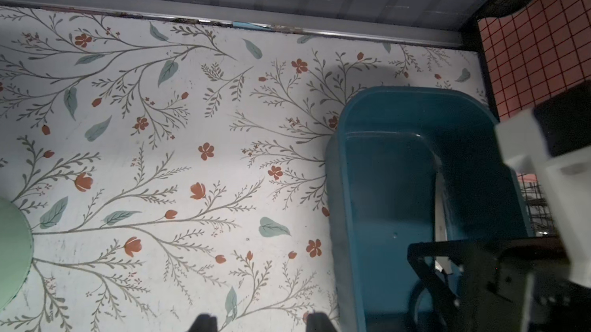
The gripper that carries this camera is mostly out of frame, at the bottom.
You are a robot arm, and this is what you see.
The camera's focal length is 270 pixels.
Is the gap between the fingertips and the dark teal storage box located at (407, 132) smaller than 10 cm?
no
